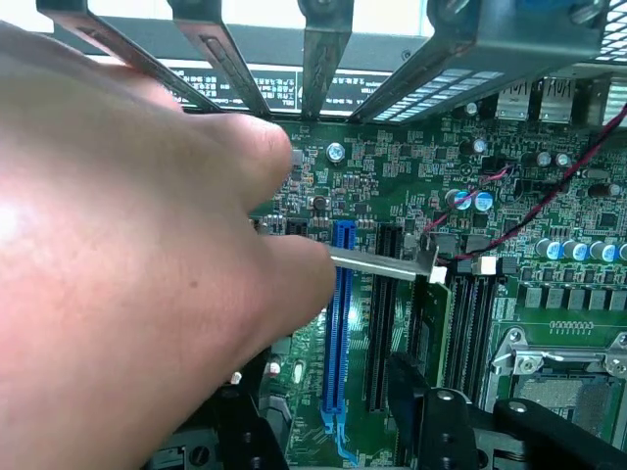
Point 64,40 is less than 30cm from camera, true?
yes
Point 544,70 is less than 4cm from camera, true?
no
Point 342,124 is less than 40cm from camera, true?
yes
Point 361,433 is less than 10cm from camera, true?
no
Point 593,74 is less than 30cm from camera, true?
yes
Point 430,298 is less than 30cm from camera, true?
yes
